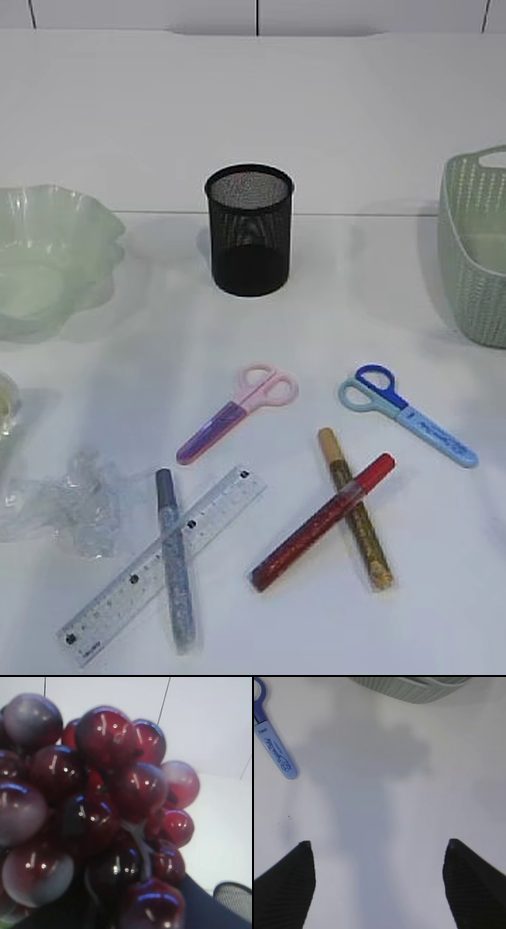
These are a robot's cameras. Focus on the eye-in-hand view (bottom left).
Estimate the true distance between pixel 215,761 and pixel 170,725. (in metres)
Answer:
0.239 m
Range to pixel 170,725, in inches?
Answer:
35.8 in
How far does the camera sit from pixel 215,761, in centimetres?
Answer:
99.9 cm
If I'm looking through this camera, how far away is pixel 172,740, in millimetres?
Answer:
940 mm
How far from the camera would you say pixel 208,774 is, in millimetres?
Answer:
1031 mm
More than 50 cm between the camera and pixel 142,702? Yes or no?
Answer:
yes
